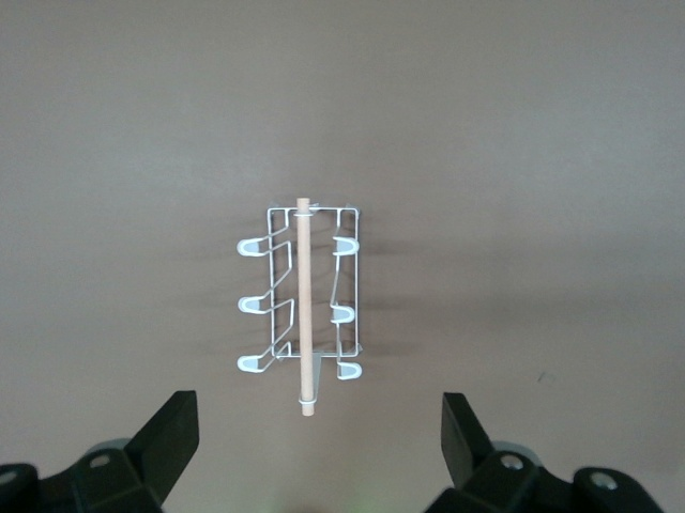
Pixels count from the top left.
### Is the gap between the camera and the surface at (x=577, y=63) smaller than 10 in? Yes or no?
No

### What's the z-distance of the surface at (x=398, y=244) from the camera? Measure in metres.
~0.632 m

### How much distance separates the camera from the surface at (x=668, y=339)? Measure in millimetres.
~657 mm

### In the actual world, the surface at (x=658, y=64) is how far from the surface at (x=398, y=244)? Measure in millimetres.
~455 mm

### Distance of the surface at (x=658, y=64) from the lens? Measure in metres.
~0.597 m

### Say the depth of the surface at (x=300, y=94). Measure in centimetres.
~59.9 cm

